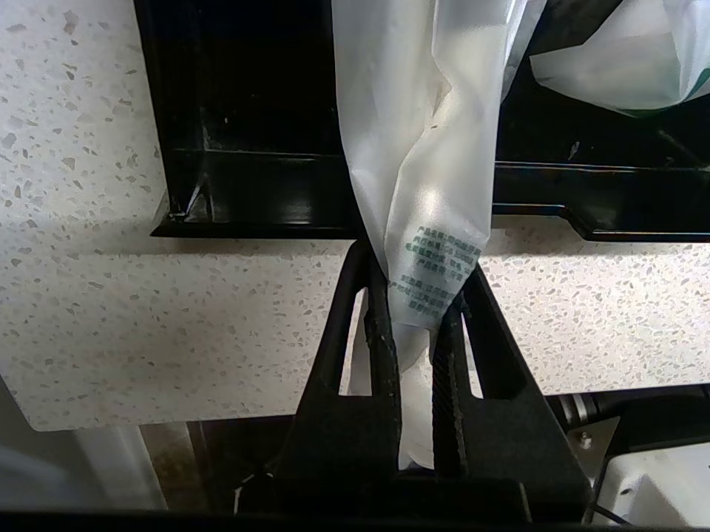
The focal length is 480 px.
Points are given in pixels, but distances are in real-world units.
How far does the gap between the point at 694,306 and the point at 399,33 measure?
9.37 inches

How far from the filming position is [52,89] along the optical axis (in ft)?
0.511

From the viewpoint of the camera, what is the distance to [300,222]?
0.140 meters

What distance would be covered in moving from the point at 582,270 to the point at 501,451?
0.584 feet

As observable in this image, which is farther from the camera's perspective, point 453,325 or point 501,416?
point 453,325

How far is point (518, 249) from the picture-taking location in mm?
216

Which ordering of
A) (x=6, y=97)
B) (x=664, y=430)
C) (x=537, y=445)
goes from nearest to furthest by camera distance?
(x=537, y=445) < (x=6, y=97) < (x=664, y=430)

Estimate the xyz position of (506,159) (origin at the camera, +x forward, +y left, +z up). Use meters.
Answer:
(0.176, -0.055, 0.039)

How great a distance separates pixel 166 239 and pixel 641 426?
43.7cm

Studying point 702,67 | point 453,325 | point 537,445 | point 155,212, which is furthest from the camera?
point 155,212

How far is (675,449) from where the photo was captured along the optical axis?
40.2 cm

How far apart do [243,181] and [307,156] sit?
0.027 metres

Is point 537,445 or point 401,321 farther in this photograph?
point 401,321

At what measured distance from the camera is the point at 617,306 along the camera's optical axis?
244mm

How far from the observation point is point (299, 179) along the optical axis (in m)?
0.160

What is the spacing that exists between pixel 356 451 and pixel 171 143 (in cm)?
9.5

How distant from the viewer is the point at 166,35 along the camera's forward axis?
0.393 ft

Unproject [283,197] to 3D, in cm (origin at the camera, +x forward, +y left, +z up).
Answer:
(15.0, 2.2, 2.1)

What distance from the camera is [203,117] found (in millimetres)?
159

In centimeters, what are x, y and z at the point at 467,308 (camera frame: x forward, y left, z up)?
(10.8, -2.5, -1.0)

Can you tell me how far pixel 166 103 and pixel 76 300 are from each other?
119 mm

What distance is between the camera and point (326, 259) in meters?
0.207

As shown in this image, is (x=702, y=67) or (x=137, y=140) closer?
(x=702, y=67)
